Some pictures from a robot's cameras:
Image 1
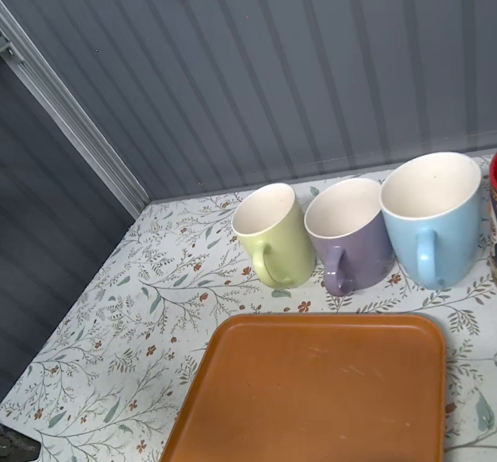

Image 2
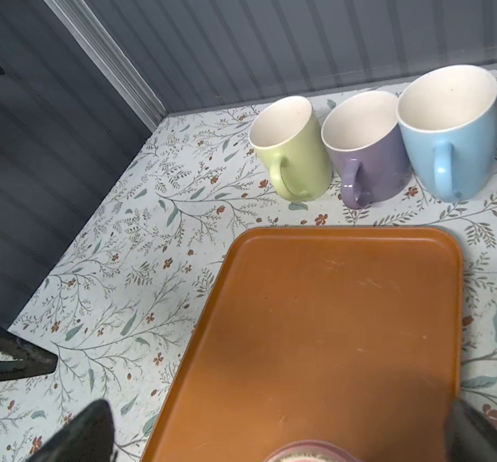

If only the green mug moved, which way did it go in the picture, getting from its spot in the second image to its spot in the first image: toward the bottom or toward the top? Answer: toward the bottom
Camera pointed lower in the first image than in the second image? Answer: no
